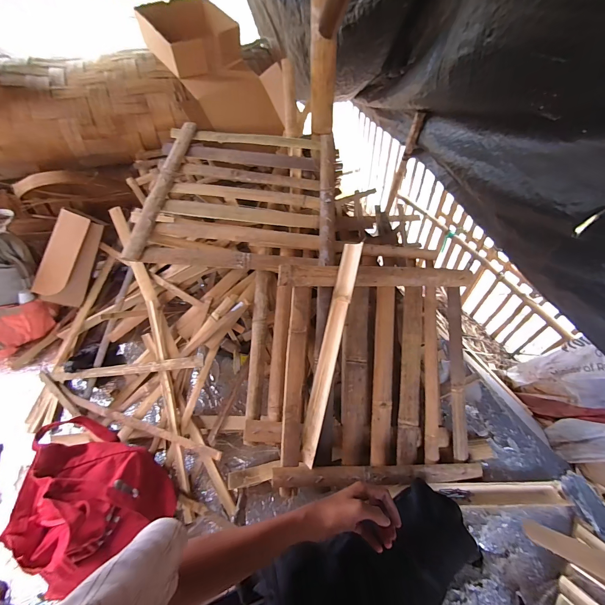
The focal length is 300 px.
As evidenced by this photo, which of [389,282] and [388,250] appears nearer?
[389,282]

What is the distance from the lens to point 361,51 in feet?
4.730

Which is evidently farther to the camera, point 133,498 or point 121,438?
point 121,438

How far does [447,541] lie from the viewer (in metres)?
0.564

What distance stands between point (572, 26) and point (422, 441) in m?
1.165

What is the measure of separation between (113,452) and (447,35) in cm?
171.5

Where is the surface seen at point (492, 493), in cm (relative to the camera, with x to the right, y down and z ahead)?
(45.9, 46.1, 72.3)

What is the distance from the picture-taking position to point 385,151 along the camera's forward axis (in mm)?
2036

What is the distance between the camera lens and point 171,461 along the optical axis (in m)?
0.700

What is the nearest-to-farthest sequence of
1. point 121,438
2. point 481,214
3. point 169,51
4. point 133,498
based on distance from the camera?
point 133,498, point 121,438, point 169,51, point 481,214

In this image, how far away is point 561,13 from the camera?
80.7 centimetres

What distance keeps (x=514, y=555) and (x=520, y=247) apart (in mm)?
1045

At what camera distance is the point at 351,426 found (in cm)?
71.8

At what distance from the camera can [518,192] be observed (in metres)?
1.092

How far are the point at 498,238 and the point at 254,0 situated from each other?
66.37 inches

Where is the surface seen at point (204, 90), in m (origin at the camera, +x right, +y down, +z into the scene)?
(-0.341, -0.740, 1.047)

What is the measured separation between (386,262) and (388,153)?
1.417 m

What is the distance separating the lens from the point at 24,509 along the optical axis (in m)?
0.552

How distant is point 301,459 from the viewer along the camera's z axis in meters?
0.695

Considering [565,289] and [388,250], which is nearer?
[388,250]

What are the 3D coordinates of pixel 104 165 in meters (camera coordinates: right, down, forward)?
(-0.677, -0.470, 1.026)

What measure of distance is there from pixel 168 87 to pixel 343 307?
93.9 cm

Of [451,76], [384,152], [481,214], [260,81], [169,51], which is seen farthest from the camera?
[384,152]
